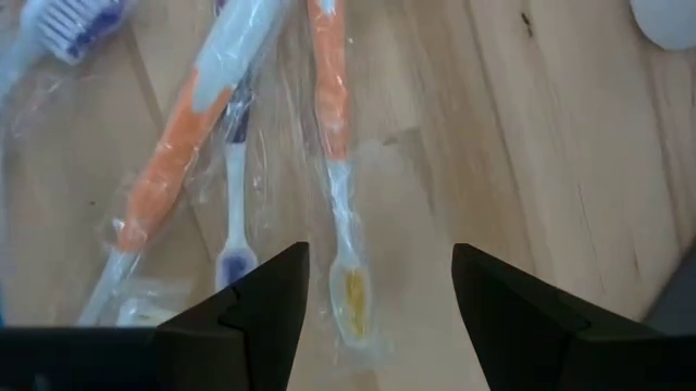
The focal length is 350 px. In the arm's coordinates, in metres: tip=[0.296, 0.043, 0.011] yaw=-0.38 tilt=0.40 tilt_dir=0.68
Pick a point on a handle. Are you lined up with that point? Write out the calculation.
Handle: at (332, 92)
Going straight down, the gripper lands at: (363, 246)
Offset right in the image ≈ -0.012 m
Offset up in the image ≈ 0.055 m
Image right, in the arm's axes = (cos(yaw), sin(yaw)) = (cos(-0.38), sin(-0.38)) = (0.929, -0.371)
Image up, in the arm's axes = (-sin(yaw), cos(yaw)) = (0.371, 0.929)
Move = offset right * image right + offset up * image up = -0.012 * (0.929, -0.371) + 0.055 * (0.371, 0.929) = (0.009, 0.056) m
New position = tip + move = (0.296, 0.043) + (0.009, 0.056) = (0.305, 0.099) m
Length of the move = sqrt(0.009^2 + 0.056^2) = 0.057 m
Lined up (within 0.02 m)? 0.057 >= 0.02, so no
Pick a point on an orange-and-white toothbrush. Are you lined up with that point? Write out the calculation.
Orange-and-white toothbrush: at (243, 26)
Going straight down, the gripper lands at: (363, 246)
Offset right in the image ≈ -0.042 m
Offset up in the image ≈ 0.069 m
Image right, in the arm's axes = (cos(yaw), sin(yaw)) = (cos(-0.38), sin(-0.38)) = (0.929, -0.371)
Image up, in the arm's axes = (-sin(yaw), cos(yaw)) = (0.371, 0.929)
Move = offset right * image right + offset up * image up = -0.042 * (0.929, -0.371) + 0.069 * (0.371, 0.929) = (-0.013, 0.080) m
New position = tip + move = (0.296, 0.043) + (-0.013, 0.080) = (0.283, 0.123) m
Length of the move = sqrt((-0.013)^2 + 0.080^2) = 0.081 m
Lined up (within 0.02 m)? 0.081 >= 0.02, so no
